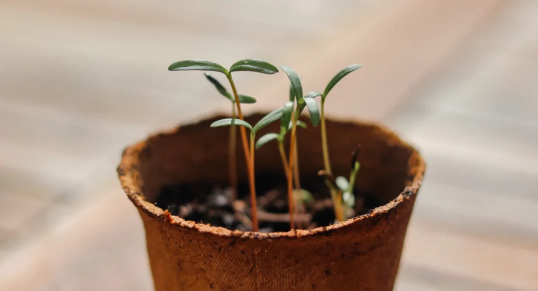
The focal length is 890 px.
Query: What is the depth value of the green seedling leaf @ (x=197, y=66)? Tell me briefly.
Result: The depth is 23.5 centimeters.
Query: Ranking the point at (x=268, y=226) and the pot rim @ (x=164, y=215) by distance from the camera, which comes out farther? Tell me briefly.
Result: The point at (x=268, y=226) lies farther out.
Query: What's the distance to the point at (x=234, y=238) from the camera position? Tell me briefly.
Result: It's 21.7 centimeters away.
Query: Next, the distance between the point at (x=268, y=226) and the pot rim @ (x=164, y=215). Tell me briefly.
Result: The distance is about 7.4 centimeters.
Query: Depth to the point at (x=310, y=161), please. Tell me briefly.
Result: 30.2 centimeters, roughly.
Query: the depth at the point at (x=224, y=172)? Tell me briefly.
Result: Roughly 30.3 centimeters.
